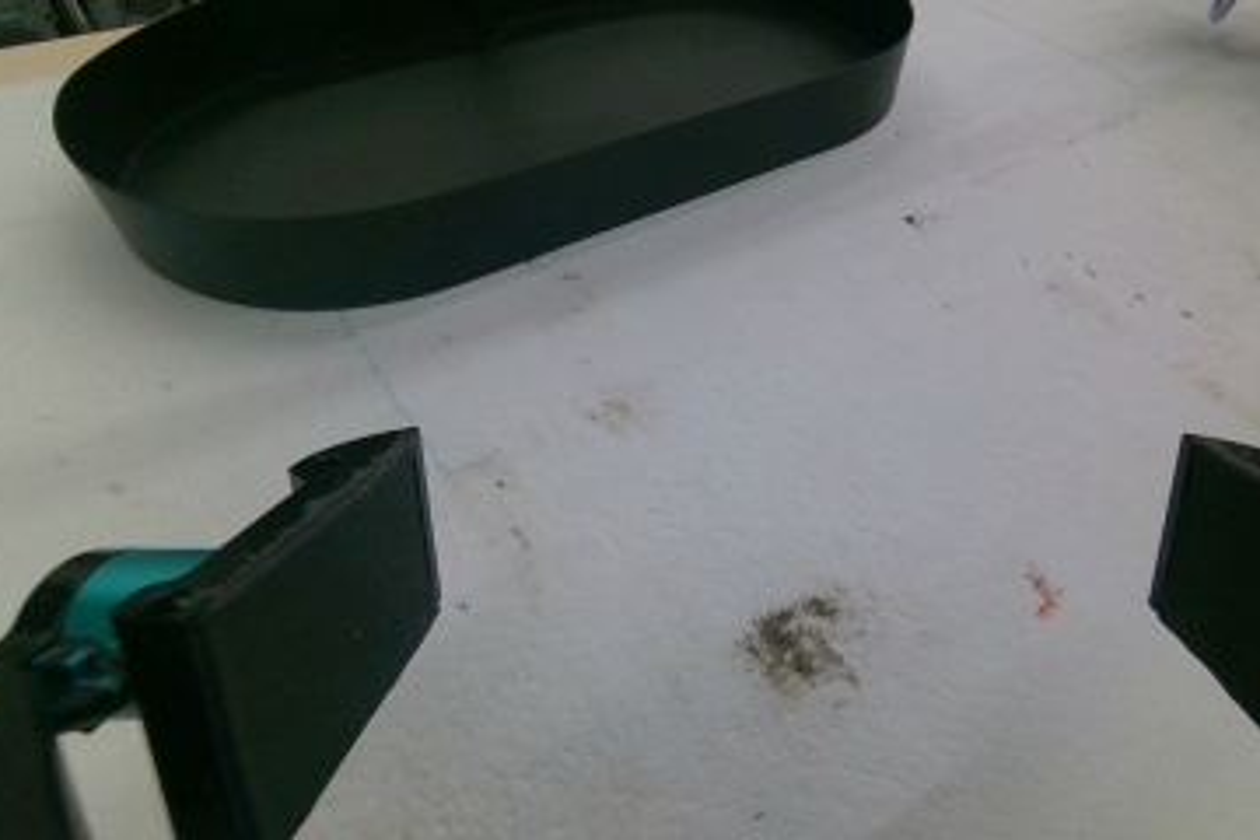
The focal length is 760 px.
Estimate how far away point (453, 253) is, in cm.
22.0
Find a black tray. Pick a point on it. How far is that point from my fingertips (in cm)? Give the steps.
Where the fingertips would meet: at (782, 470), depth ≈ 11.4 cm
Black tray: at (337, 152), depth ≈ 26.9 cm
Ahead = object depth - fingertip depth = 26.9 - 11.4 = 15.5 cm
Right of the fingertips ≈ -14.5 cm
Down from the fingertips ≈ -10.3 cm
Straight-line distance = √(ahead² + right² + down²) = √(15.5² + (-14.5)² + (-10.3)²) = 23.6 cm
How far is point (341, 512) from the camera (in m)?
0.07
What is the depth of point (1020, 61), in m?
0.36
